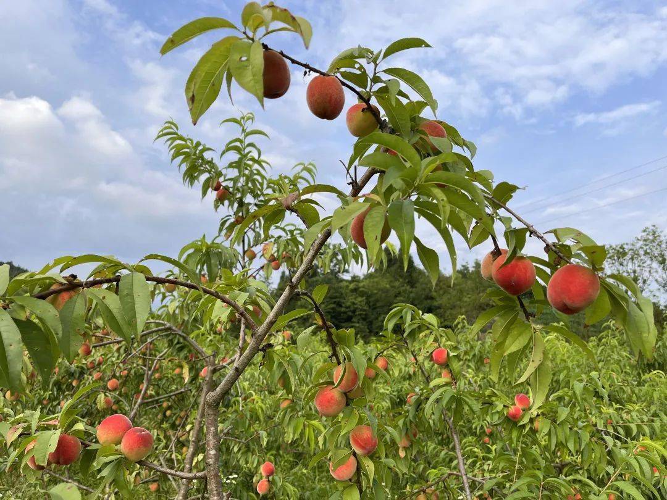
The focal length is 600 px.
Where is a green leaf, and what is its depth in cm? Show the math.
Location: (207, 78)
Endpoints: (192, 123), (226, 36)
Apparent size = sqrt((226 - 192)^2 + (123 - 36)^2) = 93 px
Real size ≈ 10.6 cm
Distance from the camera = focal length * real size / apparent size = 600 * 10.6 / 93 = 68.4 cm
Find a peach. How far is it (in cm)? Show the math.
Location: (572, 289)
Endpoints: (548, 300), (597, 276)
Apparent size = sqrt((597 - 548)^2 + (300 - 276)^2) = 55 px
Real size ≈ 7.0 cm
Distance from the camera = focal length * real size / apparent size = 600 * 7.0 / 55 = 76.4 cm
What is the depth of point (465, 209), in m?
0.723
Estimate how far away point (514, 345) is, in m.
0.859
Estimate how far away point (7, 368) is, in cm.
67.7
